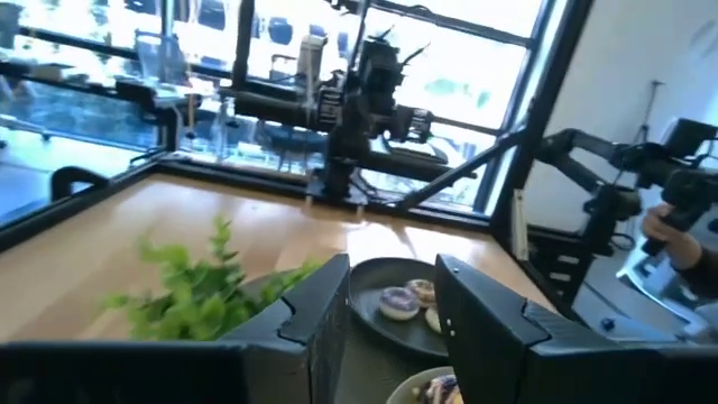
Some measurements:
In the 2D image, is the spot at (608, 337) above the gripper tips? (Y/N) N
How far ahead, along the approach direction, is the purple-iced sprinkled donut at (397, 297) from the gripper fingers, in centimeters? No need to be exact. 28 centimeters
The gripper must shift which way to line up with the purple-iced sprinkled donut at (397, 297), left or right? right
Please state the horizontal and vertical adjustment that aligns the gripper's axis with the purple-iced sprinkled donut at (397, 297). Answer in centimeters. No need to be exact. 3 centimeters to the right, 20 centimeters down
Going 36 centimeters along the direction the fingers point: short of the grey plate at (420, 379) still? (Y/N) N
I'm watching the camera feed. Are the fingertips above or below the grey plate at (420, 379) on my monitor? above
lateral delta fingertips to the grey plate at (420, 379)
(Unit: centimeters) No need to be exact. 4 centimeters to the right
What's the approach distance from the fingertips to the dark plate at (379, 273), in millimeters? 342 millimeters
